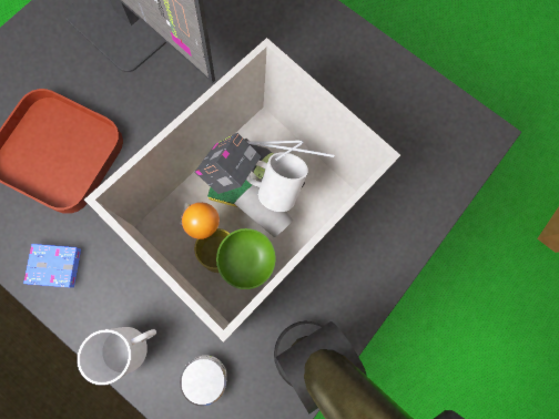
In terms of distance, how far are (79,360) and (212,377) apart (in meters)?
0.229

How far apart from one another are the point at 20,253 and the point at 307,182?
0.599m

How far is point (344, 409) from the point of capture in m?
0.432

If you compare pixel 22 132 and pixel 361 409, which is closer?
pixel 361 409

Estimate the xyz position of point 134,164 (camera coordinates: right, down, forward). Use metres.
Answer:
(-0.226, -0.070, 0.636)

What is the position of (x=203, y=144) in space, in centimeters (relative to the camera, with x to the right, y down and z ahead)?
(-14.8, -12.6, 79.6)

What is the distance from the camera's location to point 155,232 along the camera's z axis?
2.717 ft

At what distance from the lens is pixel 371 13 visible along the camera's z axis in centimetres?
185.4

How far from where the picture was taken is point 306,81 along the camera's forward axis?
68.9cm

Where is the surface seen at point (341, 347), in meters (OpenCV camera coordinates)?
(0.089, 0.201, 0.595)

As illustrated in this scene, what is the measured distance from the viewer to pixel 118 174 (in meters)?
0.629

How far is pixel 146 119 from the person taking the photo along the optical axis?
0.887 metres

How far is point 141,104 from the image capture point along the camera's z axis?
0.894m

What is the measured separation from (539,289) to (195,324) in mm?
1430

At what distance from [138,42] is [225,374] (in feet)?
2.403

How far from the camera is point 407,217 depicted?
2.869 ft

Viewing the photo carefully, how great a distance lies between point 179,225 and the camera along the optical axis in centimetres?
83.5

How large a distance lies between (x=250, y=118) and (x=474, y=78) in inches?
52.89

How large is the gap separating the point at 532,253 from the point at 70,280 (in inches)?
64.94
